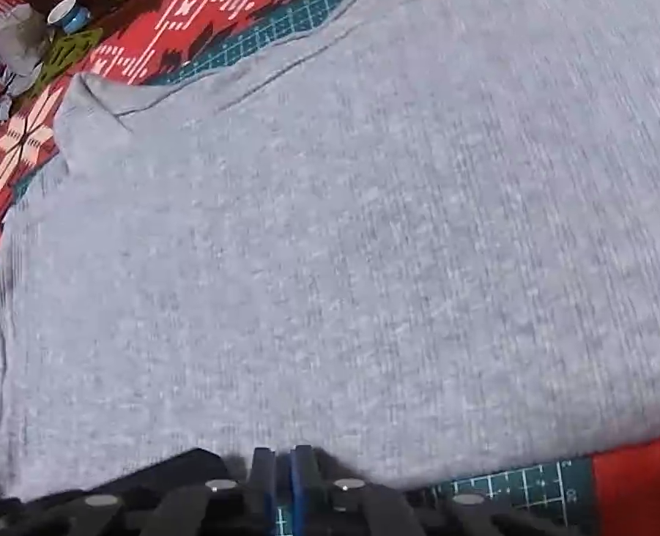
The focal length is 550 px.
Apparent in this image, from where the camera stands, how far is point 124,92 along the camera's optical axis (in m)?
0.274

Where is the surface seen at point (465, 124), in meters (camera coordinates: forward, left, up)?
(0.168, -0.044, 0.047)

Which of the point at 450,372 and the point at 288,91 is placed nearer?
the point at 450,372

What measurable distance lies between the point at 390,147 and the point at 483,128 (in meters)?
0.032

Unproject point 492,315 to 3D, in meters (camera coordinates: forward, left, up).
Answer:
(0.150, -0.046, -0.013)

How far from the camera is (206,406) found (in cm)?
18.7

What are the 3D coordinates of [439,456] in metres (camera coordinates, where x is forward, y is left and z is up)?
(0.145, -0.031, -0.052)

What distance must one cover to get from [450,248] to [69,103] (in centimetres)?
23.9

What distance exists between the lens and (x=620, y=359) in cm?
13.0

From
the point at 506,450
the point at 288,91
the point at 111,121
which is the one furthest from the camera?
the point at 111,121

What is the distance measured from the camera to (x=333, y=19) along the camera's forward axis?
8.59 inches

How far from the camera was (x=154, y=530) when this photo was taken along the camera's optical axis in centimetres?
7.2

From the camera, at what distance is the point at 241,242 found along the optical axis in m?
0.197

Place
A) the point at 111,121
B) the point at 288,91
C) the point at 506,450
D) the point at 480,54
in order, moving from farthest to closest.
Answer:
the point at 111,121, the point at 288,91, the point at 480,54, the point at 506,450

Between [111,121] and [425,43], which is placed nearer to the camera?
[425,43]

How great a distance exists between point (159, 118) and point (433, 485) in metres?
0.203

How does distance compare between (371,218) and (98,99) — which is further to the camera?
(98,99)

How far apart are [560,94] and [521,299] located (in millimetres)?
68

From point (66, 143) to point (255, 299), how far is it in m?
0.180

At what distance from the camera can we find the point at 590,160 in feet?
0.484

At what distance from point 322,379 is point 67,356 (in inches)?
5.49

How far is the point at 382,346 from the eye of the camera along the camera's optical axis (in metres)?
0.163

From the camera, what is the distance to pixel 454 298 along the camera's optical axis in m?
0.156
